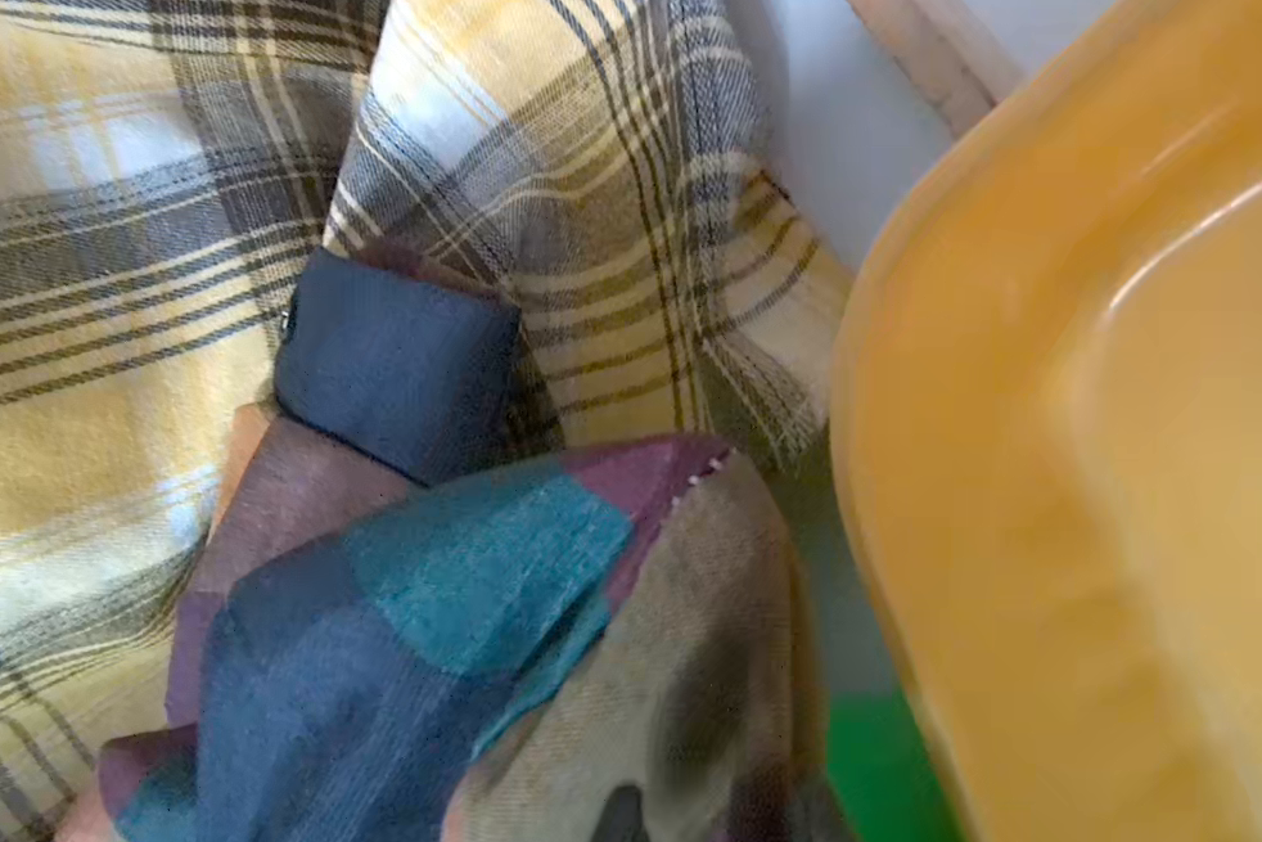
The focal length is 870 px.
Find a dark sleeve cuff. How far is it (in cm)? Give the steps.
Position in the image: (402, 350)
Edges: (373, 456), (421, 279)
Span in the image = √((421 − 373)² + (456 − 279)²) = 183 px
Actual span ≈ 4.7 cm
Distance from the camera = focal length × actual span ÷ span in the image = 870 × 4.7 ÷ 183 = 22.3 cm
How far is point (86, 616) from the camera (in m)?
0.28
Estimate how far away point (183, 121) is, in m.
0.29
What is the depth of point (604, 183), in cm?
27.2
